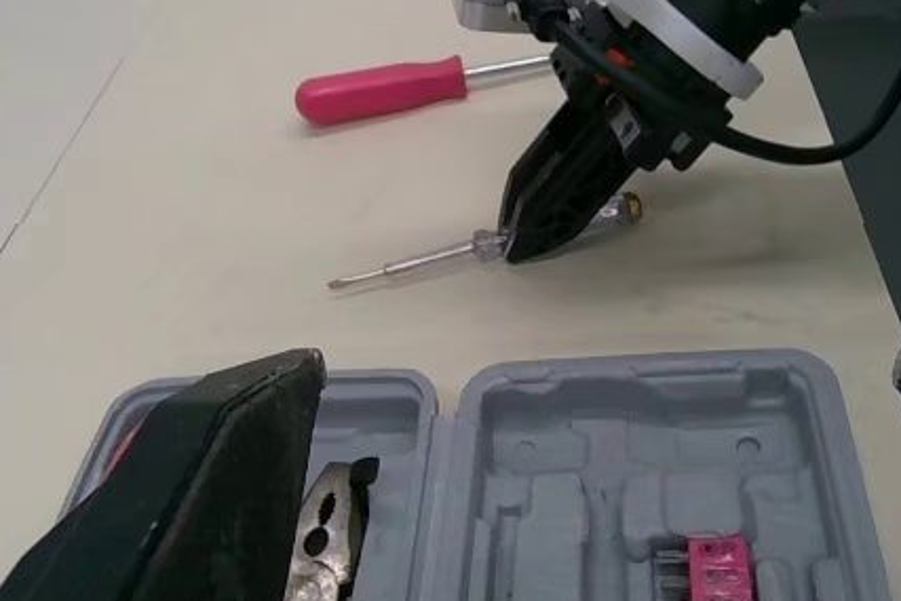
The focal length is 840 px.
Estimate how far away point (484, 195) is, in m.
0.359
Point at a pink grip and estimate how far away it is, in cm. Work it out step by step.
Pixel: (361, 93)
Opposite edges: (296, 105), (462, 78)
Size in pixels = √((462 - 296)² + (105 - 78)²) = 168 px
True size ≈ 8.2 cm
Depth = focal length × true size / size in pixels = 840 × 8.2 / 168 = 41.0 cm
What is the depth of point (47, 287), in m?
0.362
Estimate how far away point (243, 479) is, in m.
0.074
